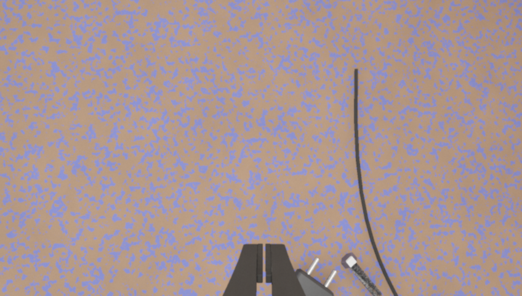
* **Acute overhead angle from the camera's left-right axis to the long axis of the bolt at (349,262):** 50°
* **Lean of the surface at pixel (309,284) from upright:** 90°
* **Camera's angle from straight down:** 9°
